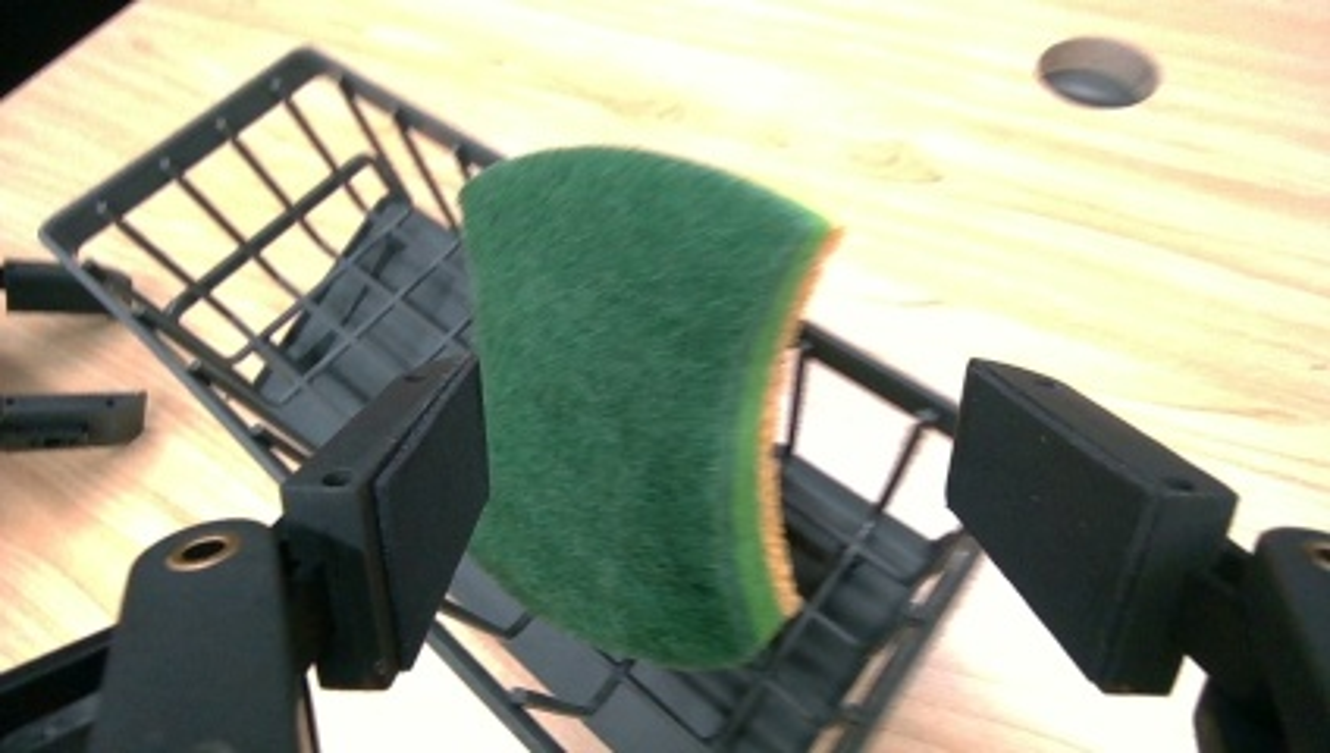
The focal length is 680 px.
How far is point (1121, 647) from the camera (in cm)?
6.9
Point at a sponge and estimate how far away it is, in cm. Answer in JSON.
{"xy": [644, 258], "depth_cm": 12.1}
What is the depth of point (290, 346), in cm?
25.4
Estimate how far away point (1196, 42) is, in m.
0.307
